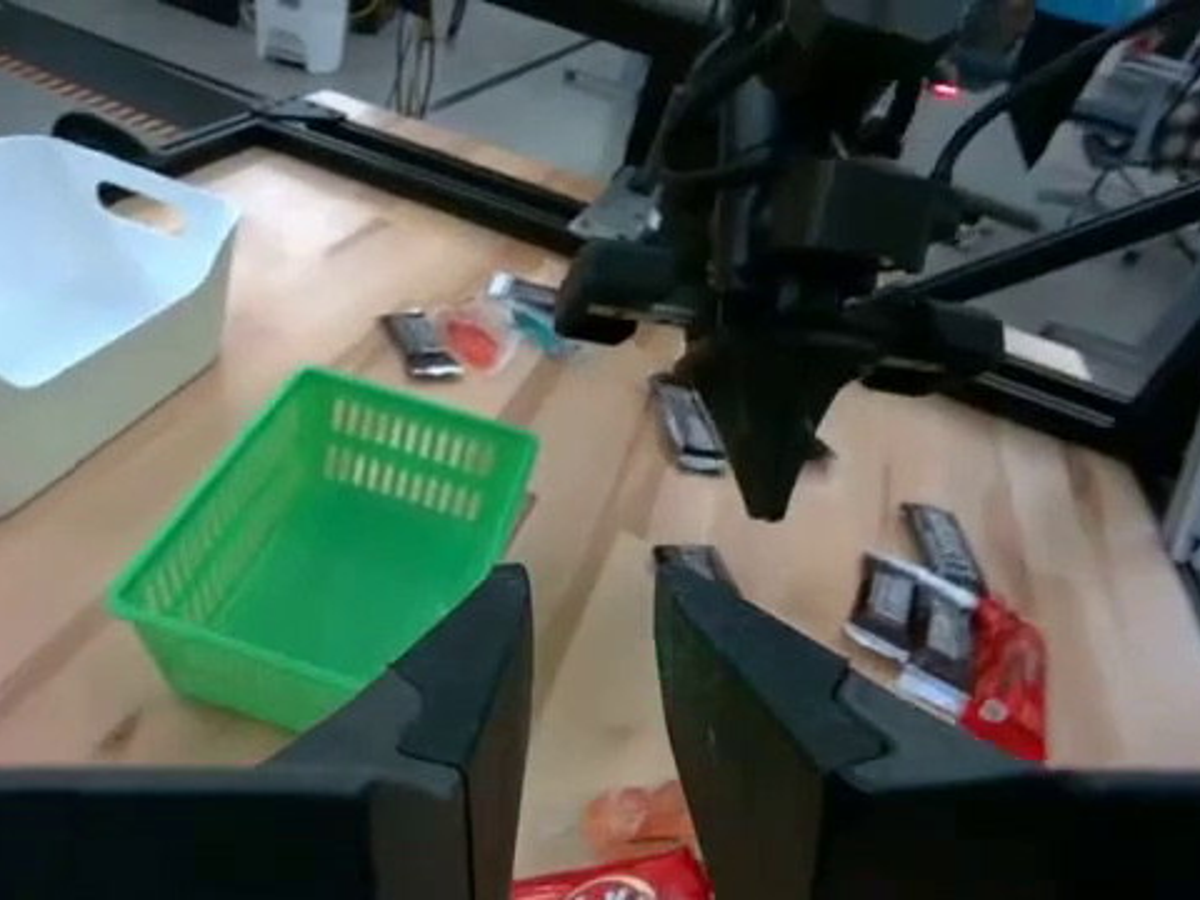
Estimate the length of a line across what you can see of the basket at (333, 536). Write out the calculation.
Physical size ≈ 15.6 cm
Edges: (190, 695), (451, 408)
Apparent size = sqrt((451 - 190)^2 + (695 - 408)^2) = 388 px
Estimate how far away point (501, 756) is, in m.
0.07
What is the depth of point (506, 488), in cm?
35.1
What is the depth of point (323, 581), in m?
0.34
